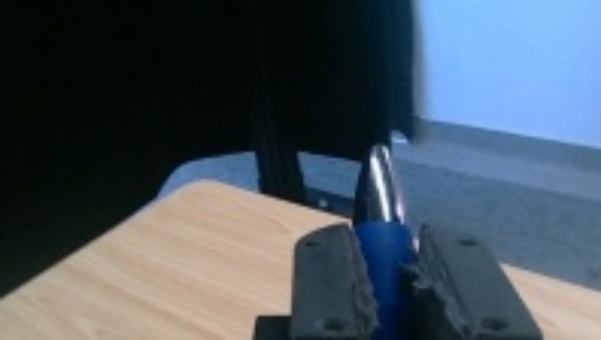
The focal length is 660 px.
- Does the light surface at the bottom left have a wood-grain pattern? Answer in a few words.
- Yes, it has wood grain
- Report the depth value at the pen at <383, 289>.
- approximately 0.09 m
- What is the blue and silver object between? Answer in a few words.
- The two dark gripper jaws
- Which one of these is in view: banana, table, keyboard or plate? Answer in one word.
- Table
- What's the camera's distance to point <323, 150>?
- approximately 1.67 m
